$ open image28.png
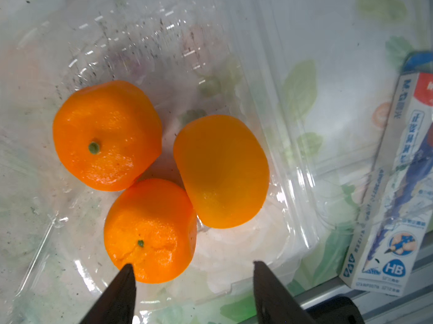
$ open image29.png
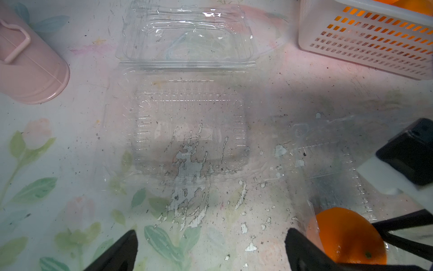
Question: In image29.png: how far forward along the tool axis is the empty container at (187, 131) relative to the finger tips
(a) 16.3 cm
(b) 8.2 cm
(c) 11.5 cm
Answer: (a)

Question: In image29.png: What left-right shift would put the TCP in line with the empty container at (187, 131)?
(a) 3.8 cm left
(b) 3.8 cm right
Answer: (a)

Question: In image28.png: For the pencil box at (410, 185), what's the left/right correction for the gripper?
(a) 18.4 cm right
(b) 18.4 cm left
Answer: (a)

